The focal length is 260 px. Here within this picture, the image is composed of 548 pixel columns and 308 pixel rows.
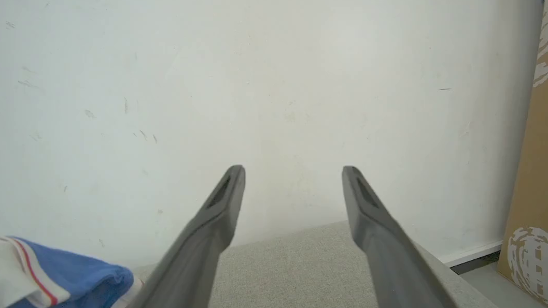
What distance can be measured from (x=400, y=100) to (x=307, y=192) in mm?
296

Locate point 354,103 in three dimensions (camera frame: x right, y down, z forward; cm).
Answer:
(17.0, -10.7, 53.3)

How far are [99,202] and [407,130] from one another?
0.662m

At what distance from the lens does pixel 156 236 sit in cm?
55.2

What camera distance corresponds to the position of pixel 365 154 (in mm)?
574

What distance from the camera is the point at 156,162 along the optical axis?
19.97 inches

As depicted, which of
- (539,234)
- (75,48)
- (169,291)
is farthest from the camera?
(539,234)

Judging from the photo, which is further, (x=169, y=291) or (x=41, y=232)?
(x=41, y=232)

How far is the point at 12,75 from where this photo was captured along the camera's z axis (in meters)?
0.430

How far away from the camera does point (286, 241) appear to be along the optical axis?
0.464 meters

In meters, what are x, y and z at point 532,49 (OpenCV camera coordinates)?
(0.653, -0.264, 0.565)

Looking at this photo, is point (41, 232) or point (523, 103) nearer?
point (41, 232)

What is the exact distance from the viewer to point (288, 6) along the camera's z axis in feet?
1.505

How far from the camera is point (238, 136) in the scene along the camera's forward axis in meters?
0.516

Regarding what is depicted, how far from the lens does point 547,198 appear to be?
1.811 feet

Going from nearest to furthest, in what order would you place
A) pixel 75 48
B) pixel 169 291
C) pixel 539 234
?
1. pixel 169 291
2. pixel 75 48
3. pixel 539 234

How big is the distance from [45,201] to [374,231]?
2.051 feet

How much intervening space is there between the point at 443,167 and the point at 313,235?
405 mm

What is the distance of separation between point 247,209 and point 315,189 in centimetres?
15.7

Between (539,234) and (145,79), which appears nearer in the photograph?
(145,79)

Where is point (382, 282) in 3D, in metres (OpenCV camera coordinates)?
(0.029, 0.035, 0.068)

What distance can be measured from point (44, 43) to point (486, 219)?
3.608 feet

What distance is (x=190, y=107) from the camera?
486mm
